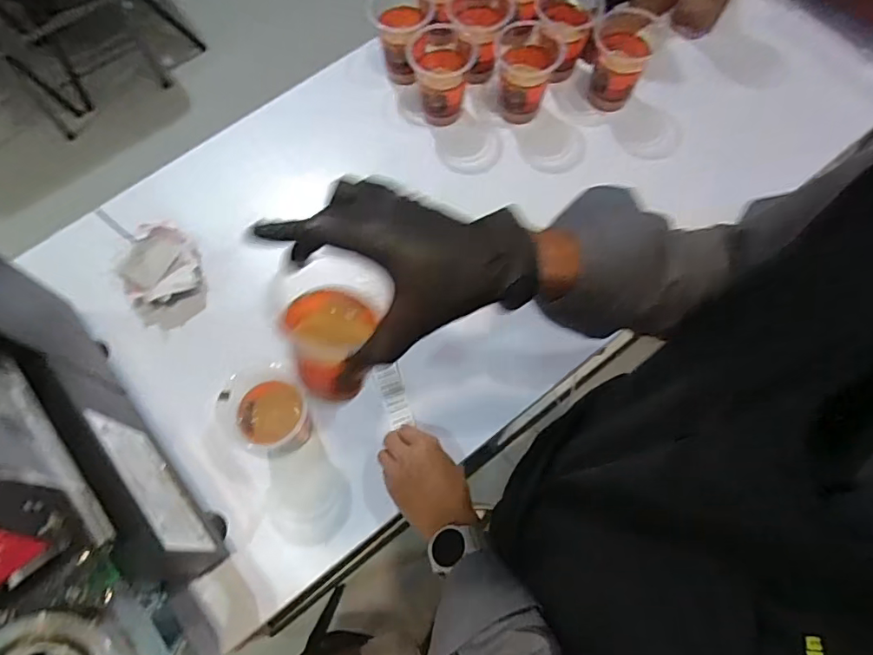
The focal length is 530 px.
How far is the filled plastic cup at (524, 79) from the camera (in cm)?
72.3
